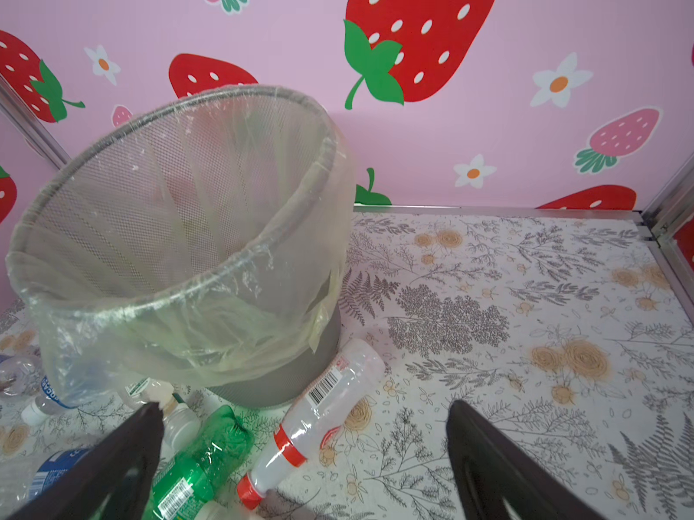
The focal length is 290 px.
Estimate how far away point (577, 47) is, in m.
0.353
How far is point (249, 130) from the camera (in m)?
0.333
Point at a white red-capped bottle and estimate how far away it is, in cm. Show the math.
Position in the image: (319, 410)
Opposite edges: (289, 410), (324, 440)
Span in pixels = √((324 - 289)² + (440 - 410)²) = 46 px
Actual span ≈ 4.8 cm
Distance = focal length × actual span / span in pixels = 290 × 4.8 / 46 = 30.3 cm
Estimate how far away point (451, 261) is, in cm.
46.6
